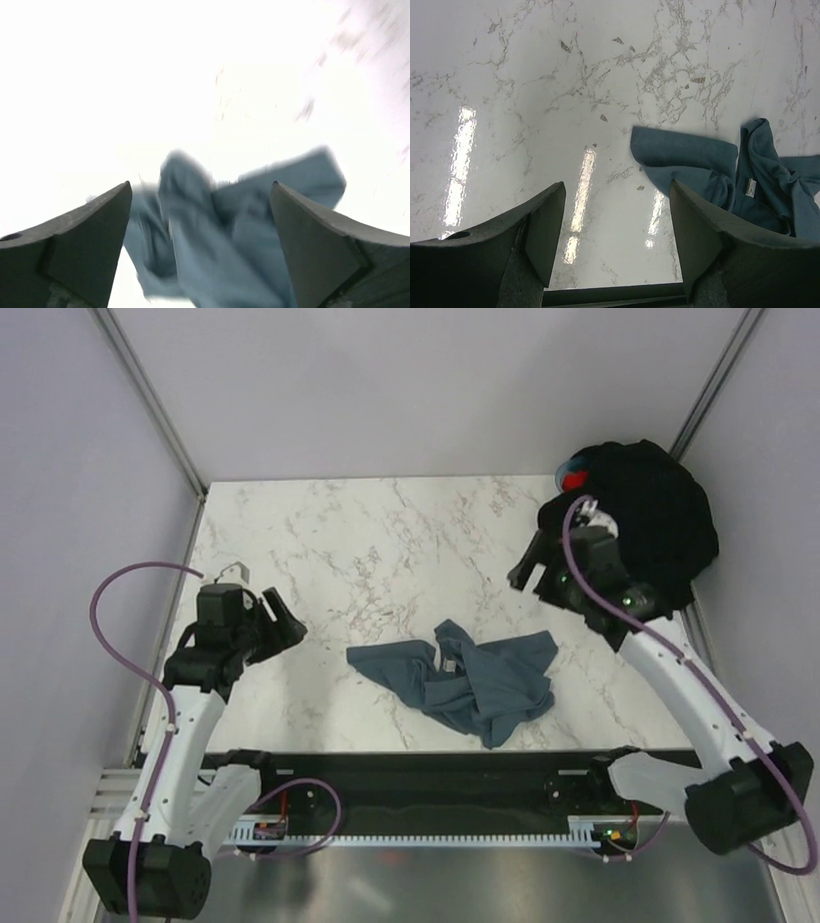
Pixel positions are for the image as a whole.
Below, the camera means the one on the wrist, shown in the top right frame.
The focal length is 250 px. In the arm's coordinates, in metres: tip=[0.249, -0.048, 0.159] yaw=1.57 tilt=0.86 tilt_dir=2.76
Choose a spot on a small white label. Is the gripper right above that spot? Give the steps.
Small white label: pixel (749, 186)
Spot straight below the gripper: (565, 159)
Offset right in the image ≈ 0.275 m
Offset up in the image ≈ -0.053 m
Image right, in the arm's axes = (cos(yaw), sin(yaw)) = (cos(1.57), sin(1.57)) = (0.001, 1.000)
Image up, in the arm's axes = (-sin(yaw), cos(yaw)) = (-1.000, 0.001)
Move = offset right * image right + offset up * image up = 0.275 * (0.001, 1.000) + (-0.053) * (-1.000, 0.001) = (0.053, 0.275) m
New position = tip + move = (0.249, -0.048) + (0.053, 0.275) = (0.302, 0.227) m
Length of the move = sqrt(0.053^2 + 0.275^2) = 0.280 m
Lined up (within 0.02 m)? 0.280 >= 0.02, so no
